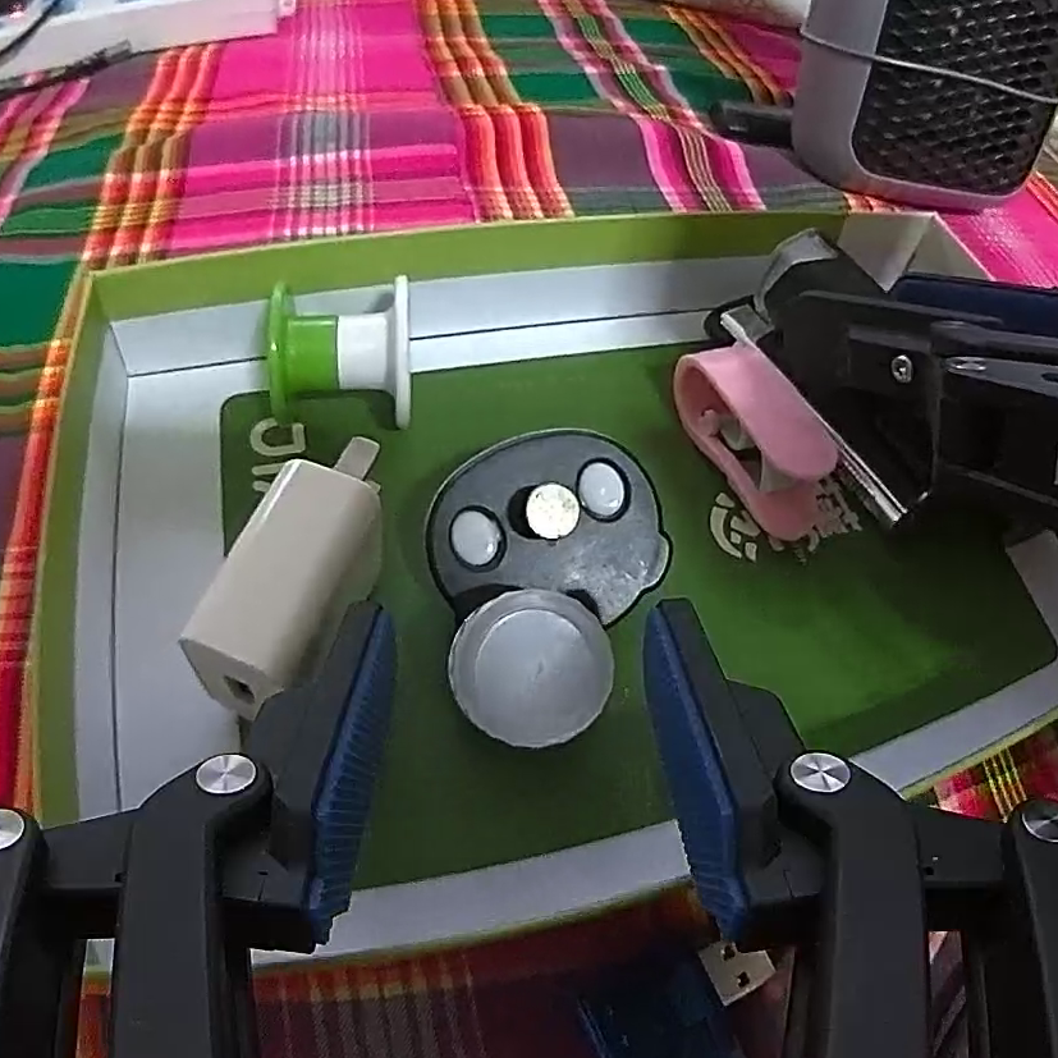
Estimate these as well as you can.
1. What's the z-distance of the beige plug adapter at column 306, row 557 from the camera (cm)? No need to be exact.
Somewhere near 12 cm.
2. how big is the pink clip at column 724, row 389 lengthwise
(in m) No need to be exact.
close to 0.05 m
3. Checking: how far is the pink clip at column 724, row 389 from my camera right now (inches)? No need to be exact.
The pink clip at column 724, row 389 sits about 7 in away.
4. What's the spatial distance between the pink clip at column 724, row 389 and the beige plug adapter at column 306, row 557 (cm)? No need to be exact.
10 cm
